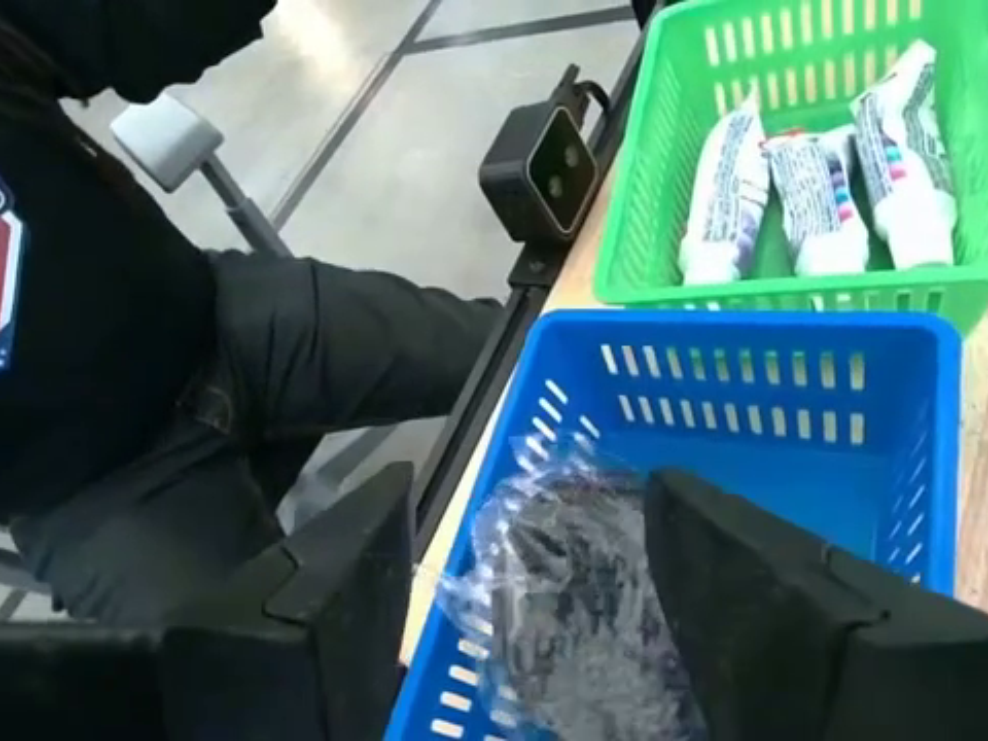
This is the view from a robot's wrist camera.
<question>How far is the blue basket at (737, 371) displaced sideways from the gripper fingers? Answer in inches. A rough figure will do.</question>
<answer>Close to 3 inches right.</answer>
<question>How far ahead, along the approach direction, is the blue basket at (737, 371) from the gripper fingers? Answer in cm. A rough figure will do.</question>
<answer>Something like 9 centimetres.</answer>
